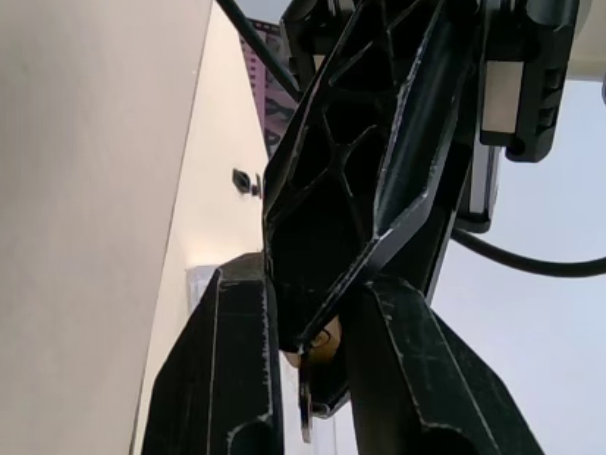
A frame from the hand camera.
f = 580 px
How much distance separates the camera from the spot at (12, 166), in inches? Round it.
9 inches.
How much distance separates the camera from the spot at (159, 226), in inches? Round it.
15 inches.
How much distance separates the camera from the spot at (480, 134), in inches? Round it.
6 inches.
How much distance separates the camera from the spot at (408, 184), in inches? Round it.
4 inches.
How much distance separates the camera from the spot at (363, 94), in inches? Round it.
4 inches.
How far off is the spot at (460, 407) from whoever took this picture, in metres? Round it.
0.06 metres.
